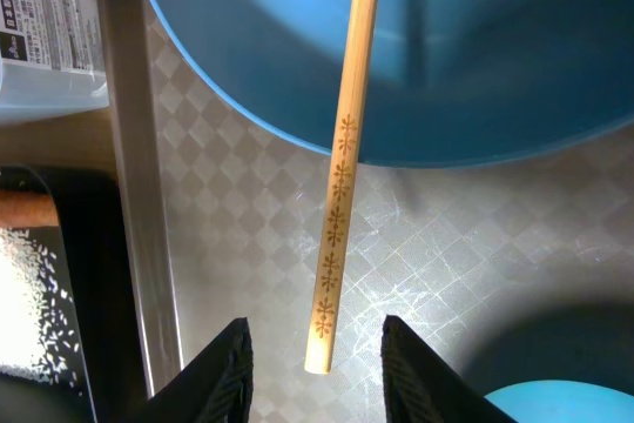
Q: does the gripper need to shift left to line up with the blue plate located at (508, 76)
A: No
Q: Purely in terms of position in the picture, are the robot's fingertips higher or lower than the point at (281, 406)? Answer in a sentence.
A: The robot's fingertips are higher in the picture.
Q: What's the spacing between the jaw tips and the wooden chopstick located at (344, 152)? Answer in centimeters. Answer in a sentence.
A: The gap from the gripper tips to the wooden chopstick located at (344, 152) is around 5.3 centimetres.
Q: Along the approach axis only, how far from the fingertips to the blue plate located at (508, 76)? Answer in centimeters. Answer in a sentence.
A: The along-axis distance from the fingertips to the blue plate located at (508, 76) works out to 6.1 centimetres.
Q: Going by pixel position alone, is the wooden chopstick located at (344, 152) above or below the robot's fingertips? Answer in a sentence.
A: In the image, the wooden chopstick located at (344, 152) is above the robot's fingertips.
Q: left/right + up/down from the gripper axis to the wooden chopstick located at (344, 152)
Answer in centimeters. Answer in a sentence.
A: It's 1.0 centimetres right and 4.1 centimetres up in the gripper's frame.
